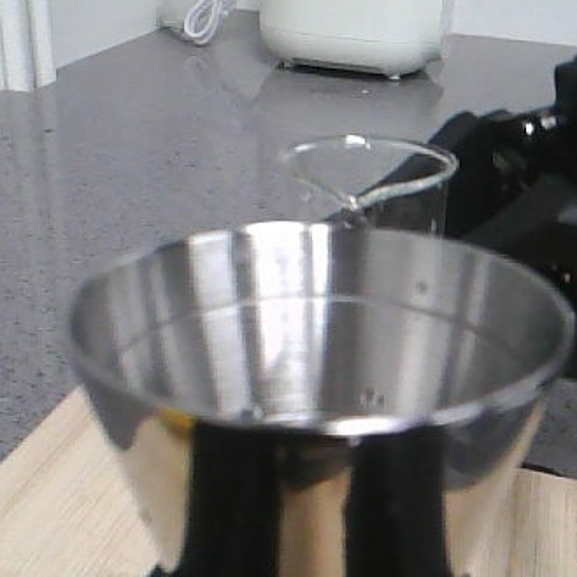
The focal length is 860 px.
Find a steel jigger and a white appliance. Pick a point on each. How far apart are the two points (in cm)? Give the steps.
Steel jigger: pixel (318, 335), depth ~ 10.6 cm
White appliance: pixel (360, 13), depth ~ 91.8 cm
Offset across the image ~ 35.4 cm
Depth offset = 91.8 - 10.6 = 81.2 cm
Total distance = sqrt(offset across the image**2 + depth offset**2) = sqrt(35.4**2 + 81.2**2) = 88.6 cm
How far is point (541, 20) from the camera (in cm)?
122.4
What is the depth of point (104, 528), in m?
0.28
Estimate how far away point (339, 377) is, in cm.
10.8
